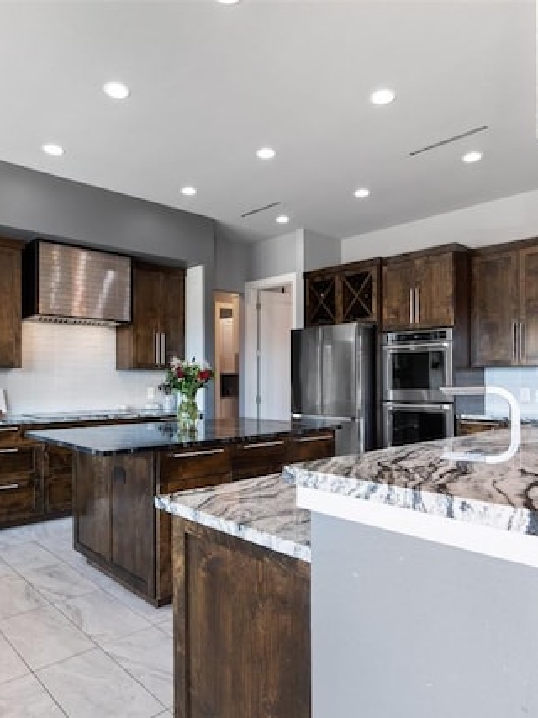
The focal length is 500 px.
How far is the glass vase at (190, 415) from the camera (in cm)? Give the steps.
Edge pixels: (185, 392), (189, 434)
Actual span ≈ 28.1 cm
Span in pixels = √((189 − 185)² + (434 − 392)²) = 42 px
Depth = focal length × actual span ÷ span in pixels = 500 × 28.1 ÷ 42 = 334.5 cm
